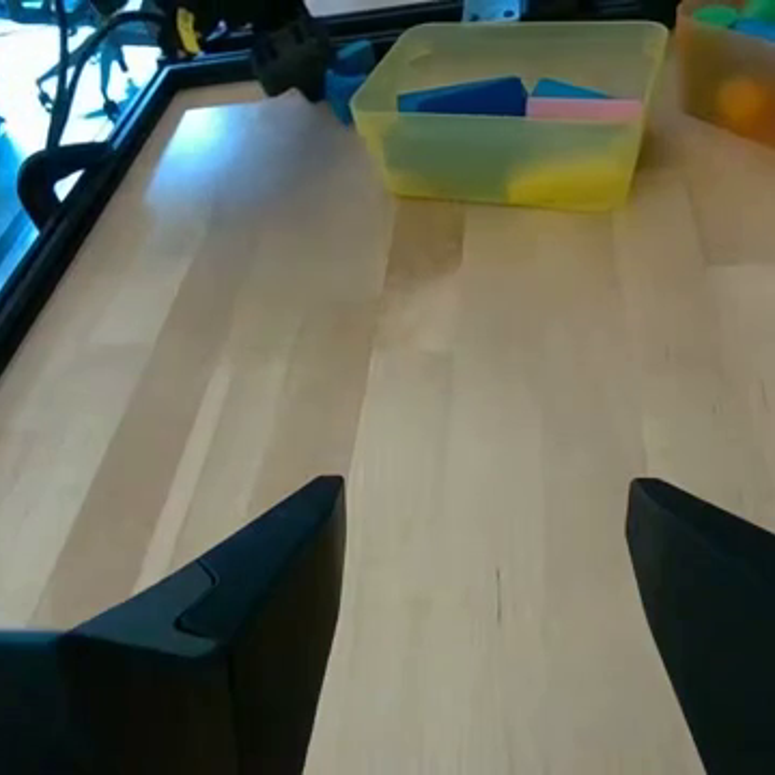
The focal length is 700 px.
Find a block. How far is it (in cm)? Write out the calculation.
Position in the image: (483, 97)
Opposite edges: (399, 95), (526, 95)
Apparent span = 526 - 399 = 127 px
Actual span: about 8.5 cm
Depth = focal length * actual span / apparent span = 700 * 8.5 / 127 = 46.9 cm
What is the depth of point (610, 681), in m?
0.260
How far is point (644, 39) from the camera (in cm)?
46.9
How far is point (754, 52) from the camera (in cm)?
42.7
